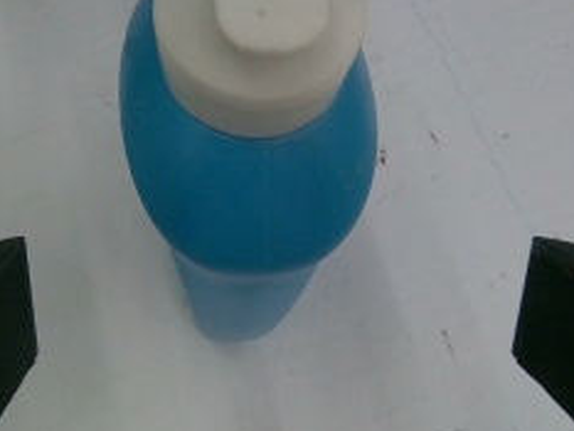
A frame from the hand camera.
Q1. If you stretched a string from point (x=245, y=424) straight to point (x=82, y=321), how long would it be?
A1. 3.5 inches

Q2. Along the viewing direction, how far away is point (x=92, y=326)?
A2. 9.6 inches

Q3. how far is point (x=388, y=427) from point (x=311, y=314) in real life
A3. 2.4 inches

